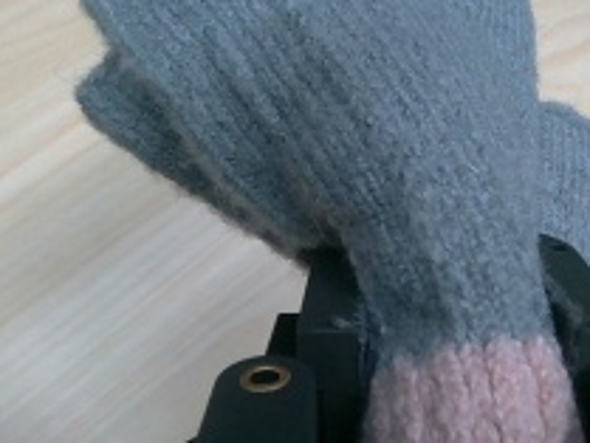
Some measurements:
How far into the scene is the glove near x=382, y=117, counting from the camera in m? 0.085 m
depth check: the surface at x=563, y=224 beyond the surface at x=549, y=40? No
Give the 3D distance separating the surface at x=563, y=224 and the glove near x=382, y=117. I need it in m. 0.053 m
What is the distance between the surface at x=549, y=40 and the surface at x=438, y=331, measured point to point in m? 0.278 m
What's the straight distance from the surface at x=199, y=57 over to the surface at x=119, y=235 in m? 0.163 m
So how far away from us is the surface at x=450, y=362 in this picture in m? 0.074 m
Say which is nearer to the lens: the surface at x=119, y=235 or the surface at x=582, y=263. The surface at x=582, y=263
